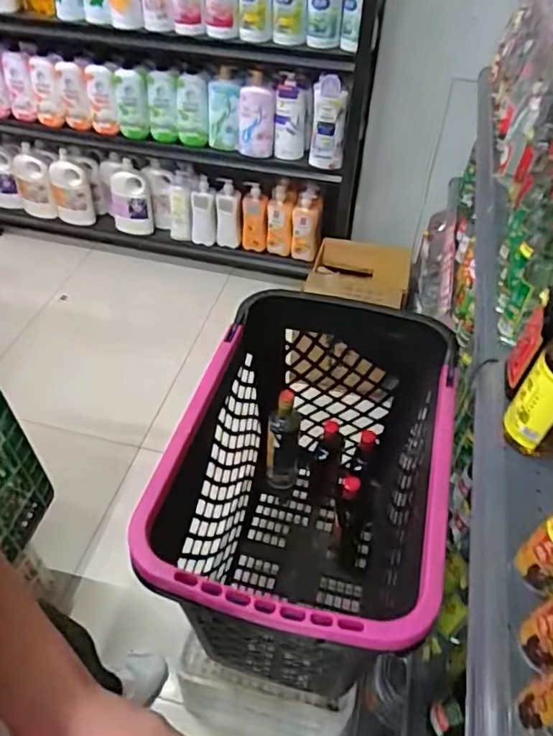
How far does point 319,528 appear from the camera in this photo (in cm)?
115.6

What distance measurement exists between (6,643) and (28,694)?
0.110 ft

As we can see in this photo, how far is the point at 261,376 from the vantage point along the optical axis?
1119mm

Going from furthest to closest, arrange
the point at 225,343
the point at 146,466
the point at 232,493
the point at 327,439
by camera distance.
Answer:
the point at 146,466
the point at 327,439
the point at 232,493
the point at 225,343

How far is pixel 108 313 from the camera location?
2254 mm

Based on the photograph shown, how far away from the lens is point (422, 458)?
0.904m

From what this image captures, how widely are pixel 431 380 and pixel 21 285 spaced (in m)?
1.818

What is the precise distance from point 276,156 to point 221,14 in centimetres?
40.3

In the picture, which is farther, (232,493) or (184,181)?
(184,181)

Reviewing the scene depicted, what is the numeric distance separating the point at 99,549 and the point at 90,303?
1.143 metres

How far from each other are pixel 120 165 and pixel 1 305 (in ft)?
2.713

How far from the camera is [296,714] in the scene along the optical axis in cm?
101.1

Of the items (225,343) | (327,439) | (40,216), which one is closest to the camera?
(225,343)

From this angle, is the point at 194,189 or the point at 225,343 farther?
the point at 194,189

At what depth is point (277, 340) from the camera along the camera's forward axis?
1.058 m

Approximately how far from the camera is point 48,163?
192.8 cm

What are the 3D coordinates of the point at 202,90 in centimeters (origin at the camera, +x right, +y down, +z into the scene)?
(-21.6, -81.5, 166.1)

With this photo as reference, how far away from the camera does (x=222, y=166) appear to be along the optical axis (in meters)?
1.803

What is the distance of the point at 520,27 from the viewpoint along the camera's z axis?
3.941ft

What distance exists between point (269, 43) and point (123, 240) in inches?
35.05

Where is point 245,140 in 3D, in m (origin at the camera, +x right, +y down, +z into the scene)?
(-0.091, -0.677, 1.684)

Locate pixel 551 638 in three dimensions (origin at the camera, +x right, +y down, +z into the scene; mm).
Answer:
(232, 228, 477)
